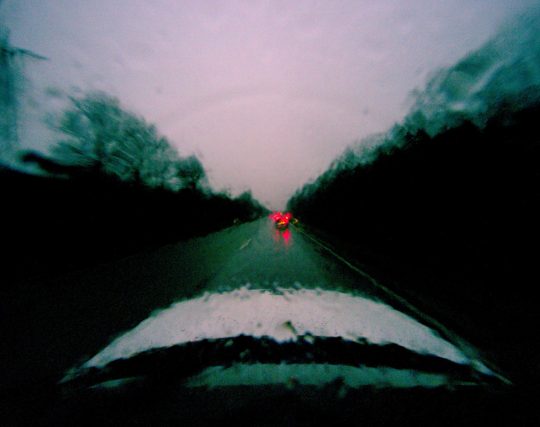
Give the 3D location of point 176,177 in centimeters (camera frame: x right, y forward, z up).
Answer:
(-1174, 2439, 418)

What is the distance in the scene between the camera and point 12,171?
338 inches

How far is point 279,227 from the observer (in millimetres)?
23872

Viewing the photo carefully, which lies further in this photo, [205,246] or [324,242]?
[324,242]

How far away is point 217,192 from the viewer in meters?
40.9

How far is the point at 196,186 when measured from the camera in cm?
3391

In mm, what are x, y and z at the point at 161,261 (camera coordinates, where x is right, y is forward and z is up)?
(-3745, 6753, -1623)

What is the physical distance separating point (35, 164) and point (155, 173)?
1357 cm

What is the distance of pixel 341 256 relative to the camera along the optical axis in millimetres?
7454

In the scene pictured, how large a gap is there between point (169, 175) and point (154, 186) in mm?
2043

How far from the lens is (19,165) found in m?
9.67

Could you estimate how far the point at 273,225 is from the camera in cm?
2377

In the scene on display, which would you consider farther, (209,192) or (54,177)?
(209,192)

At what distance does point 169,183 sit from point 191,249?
62.8 feet

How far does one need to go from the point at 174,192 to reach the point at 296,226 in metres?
17.4

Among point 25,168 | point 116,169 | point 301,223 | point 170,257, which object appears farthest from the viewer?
point 301,223

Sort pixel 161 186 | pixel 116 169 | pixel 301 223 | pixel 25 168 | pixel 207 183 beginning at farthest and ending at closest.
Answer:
1. pixel 207 183
2. pixel 301 223
3. pixel 161 186
4. pixel 116 169
5. pixel 25 168

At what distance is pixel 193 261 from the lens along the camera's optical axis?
6.75 meters

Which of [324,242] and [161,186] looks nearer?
[324,242]

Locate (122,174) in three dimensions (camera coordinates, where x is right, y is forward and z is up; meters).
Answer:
(-10.71, 14.31, 2.62)

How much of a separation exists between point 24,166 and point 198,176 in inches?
1001

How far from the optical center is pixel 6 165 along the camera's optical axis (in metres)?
8.17

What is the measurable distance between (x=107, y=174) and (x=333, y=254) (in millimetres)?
15278
